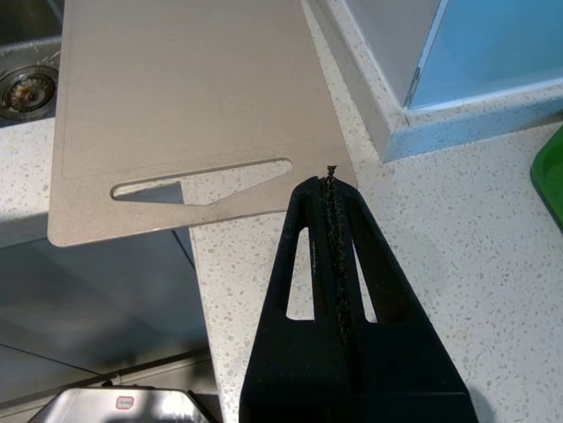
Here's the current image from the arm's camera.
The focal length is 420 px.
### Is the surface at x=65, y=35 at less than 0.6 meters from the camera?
Yes

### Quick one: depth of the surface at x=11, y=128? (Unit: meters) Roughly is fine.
0.39

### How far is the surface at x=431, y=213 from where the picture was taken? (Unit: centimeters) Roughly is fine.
34

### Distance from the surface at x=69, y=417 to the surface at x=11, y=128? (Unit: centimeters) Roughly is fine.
72

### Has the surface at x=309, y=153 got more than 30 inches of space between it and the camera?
No

